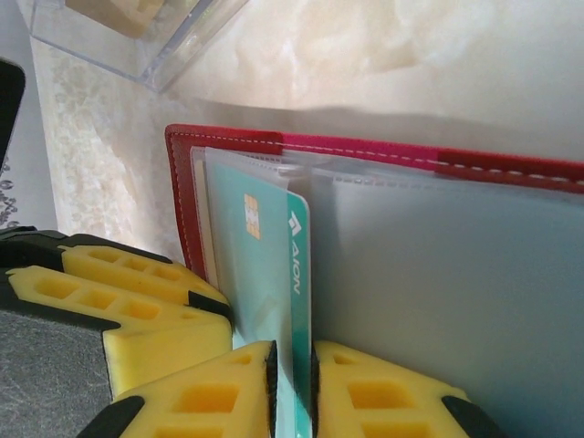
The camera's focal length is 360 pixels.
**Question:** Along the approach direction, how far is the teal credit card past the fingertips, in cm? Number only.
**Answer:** 1.8

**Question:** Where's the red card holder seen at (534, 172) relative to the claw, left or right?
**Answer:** right

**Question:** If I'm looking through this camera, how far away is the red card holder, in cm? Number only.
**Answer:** 5.8

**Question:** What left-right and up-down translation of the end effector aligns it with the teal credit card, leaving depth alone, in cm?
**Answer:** 0.9 left and 3.1 up

